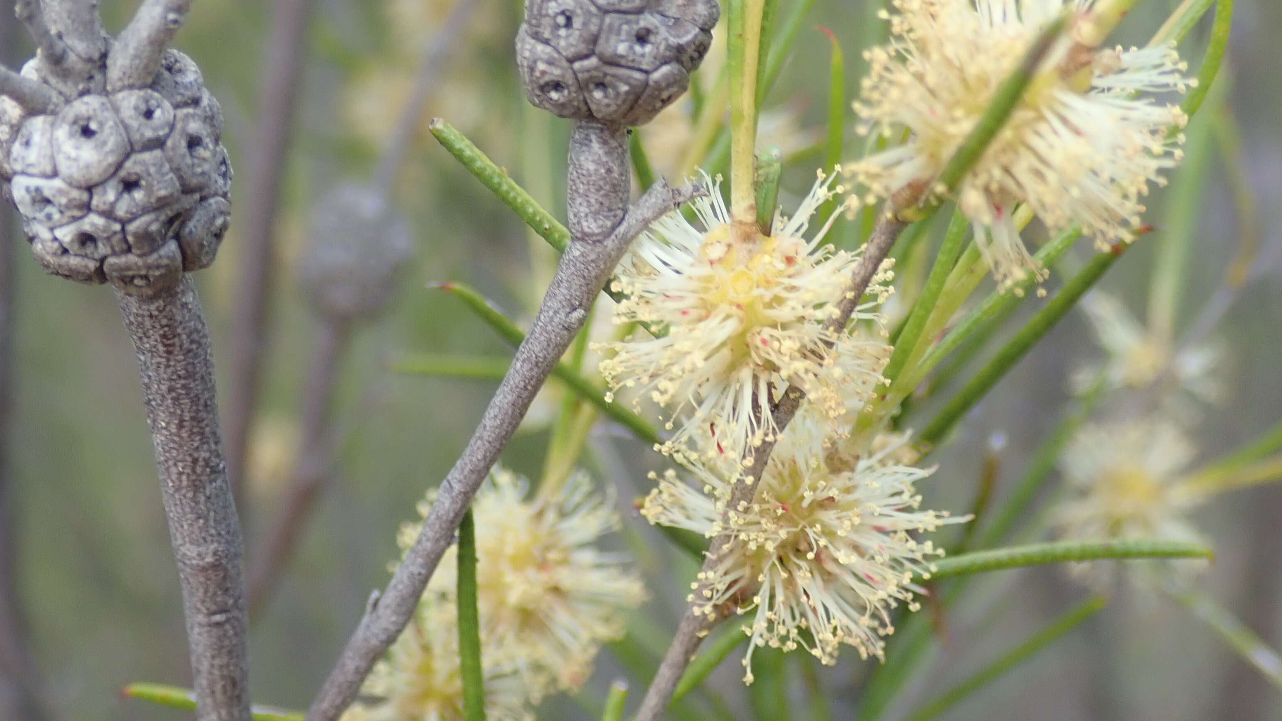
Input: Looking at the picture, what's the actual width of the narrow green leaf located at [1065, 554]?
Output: 0.1 cm
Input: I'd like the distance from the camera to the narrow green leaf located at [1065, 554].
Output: 8.8 cm
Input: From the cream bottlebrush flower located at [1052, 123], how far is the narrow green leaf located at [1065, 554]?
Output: 2.2 cm
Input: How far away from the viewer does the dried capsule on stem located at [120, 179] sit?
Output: 7.9 cm
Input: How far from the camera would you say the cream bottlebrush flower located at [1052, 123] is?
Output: 8.1 cm
